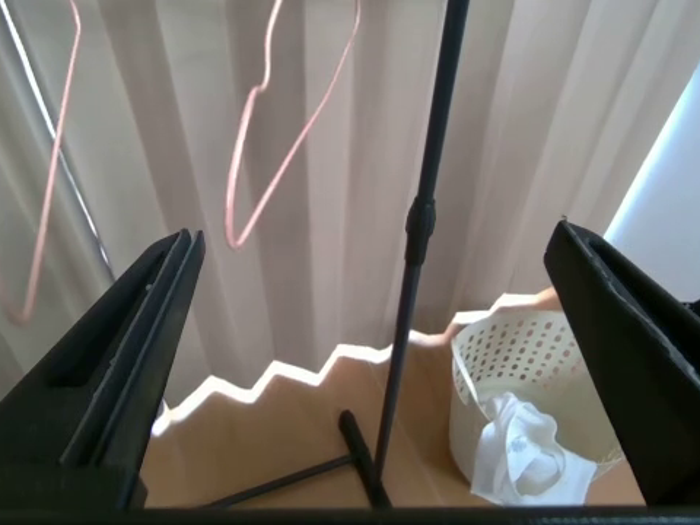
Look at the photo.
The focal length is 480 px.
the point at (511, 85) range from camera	97.8 cm
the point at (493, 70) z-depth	93.8 cm
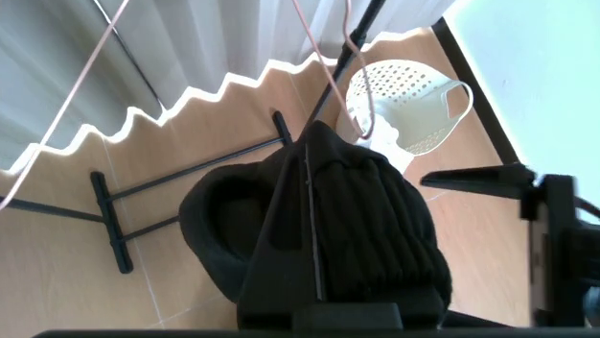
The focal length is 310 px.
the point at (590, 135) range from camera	117.1 cm
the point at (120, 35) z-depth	80.4 cm
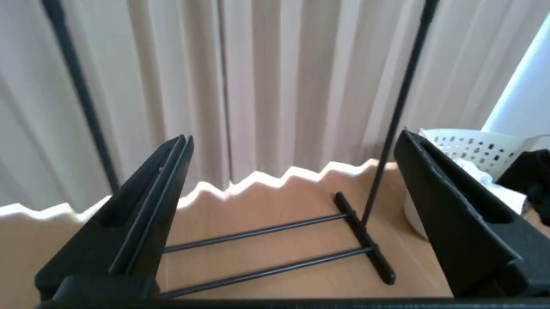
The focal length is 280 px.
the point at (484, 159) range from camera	111.0 cm
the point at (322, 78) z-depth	108.3 cm
